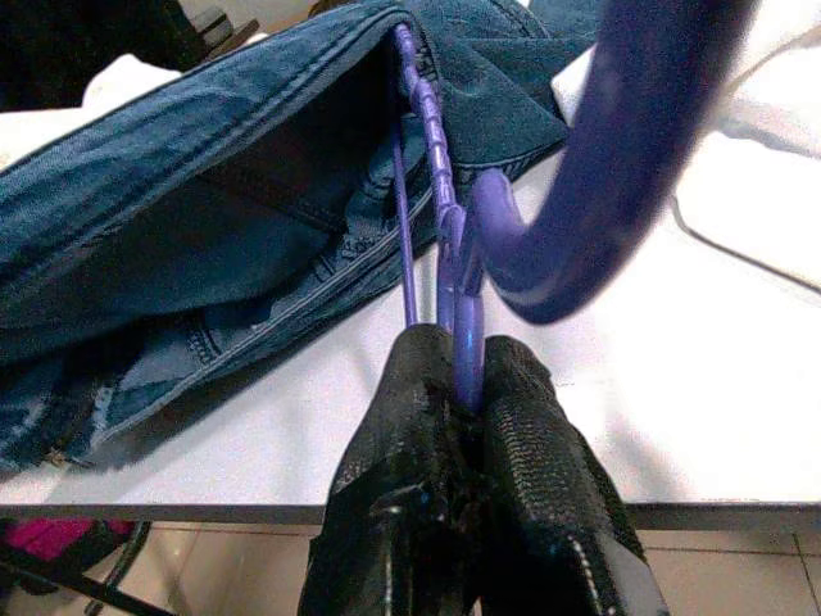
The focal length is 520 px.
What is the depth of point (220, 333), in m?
0.236
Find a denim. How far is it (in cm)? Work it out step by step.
Location: (280, 198)
Endpoints: (207, 64), (340, 317)
Apparent span = √((340 − 207)² + (317 − 64)²) = 286 px
Real span ≈ 12.0 cm
Distance = focal length × real span / apparent span = 520 × 12.0 / 286 = 21.8 cm
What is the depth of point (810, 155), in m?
0.180
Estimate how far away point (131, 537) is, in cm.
118.8
